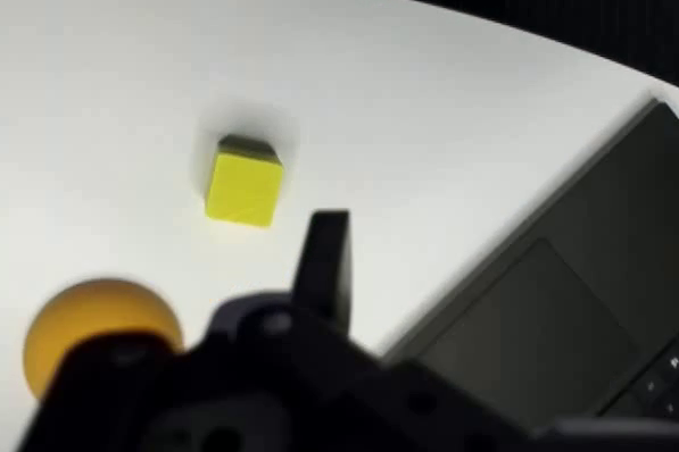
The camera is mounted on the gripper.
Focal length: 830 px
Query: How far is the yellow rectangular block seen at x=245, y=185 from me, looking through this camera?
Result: around 383 mm
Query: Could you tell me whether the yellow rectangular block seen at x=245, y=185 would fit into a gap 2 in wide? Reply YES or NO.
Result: YES
